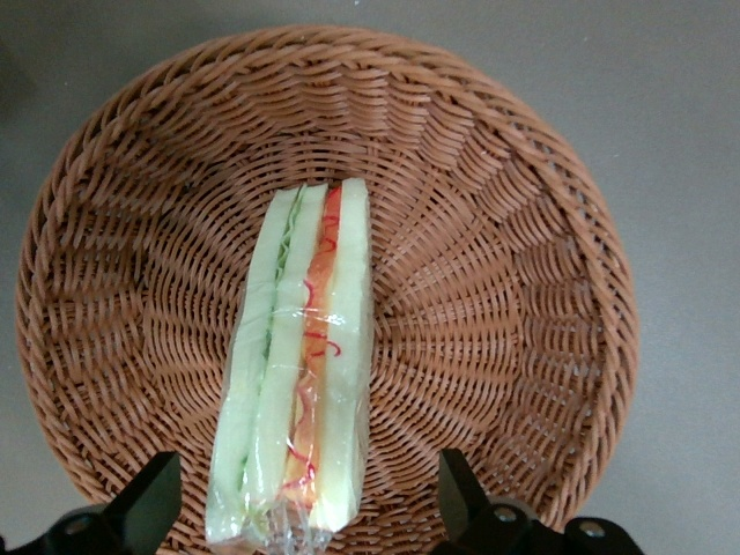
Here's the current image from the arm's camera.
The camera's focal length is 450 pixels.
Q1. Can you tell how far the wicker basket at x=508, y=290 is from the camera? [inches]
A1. 9.3 inches

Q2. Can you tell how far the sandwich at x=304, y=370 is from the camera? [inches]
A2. 6.3 inches

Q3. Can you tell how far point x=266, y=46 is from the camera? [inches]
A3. 7.2 inches

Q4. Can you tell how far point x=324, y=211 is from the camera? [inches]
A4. 7.9 inches

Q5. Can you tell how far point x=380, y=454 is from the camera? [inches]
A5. 10.4 inches

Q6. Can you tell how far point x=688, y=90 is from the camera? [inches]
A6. 9.0 inches

